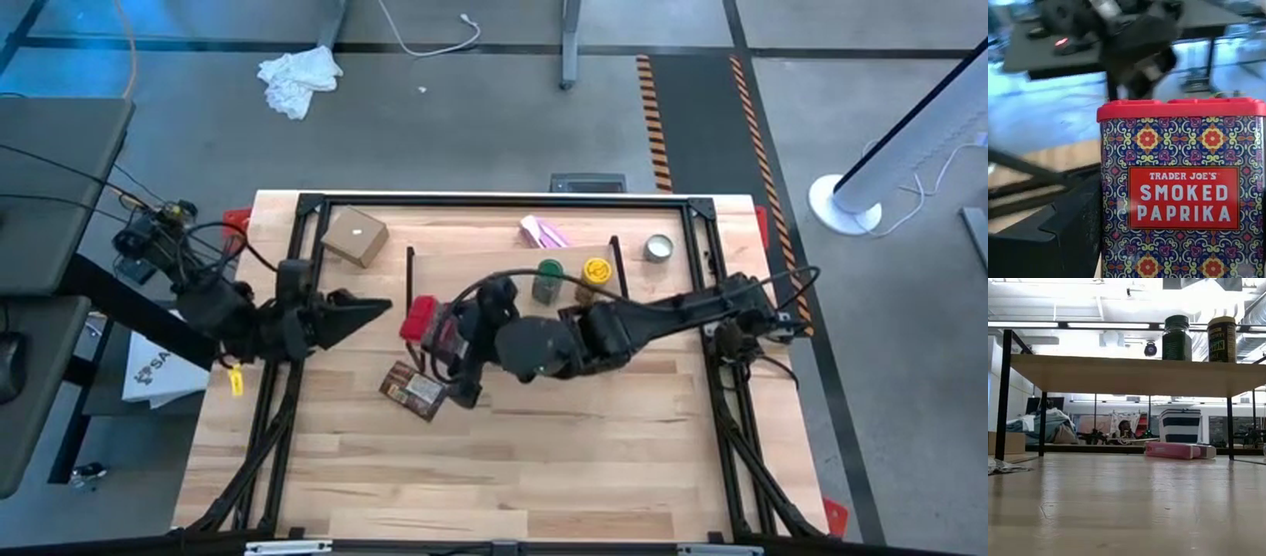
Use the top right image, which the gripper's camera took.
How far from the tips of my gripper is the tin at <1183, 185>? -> About 2.8 cm.
